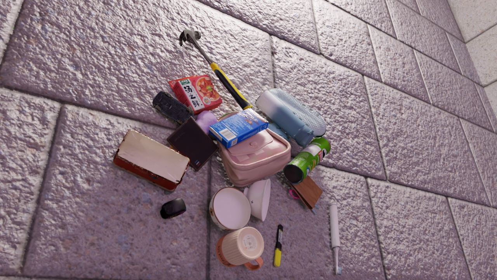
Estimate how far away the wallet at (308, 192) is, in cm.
113.8
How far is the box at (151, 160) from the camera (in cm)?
86.8
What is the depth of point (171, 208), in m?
0.846
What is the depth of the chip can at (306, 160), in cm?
115.5
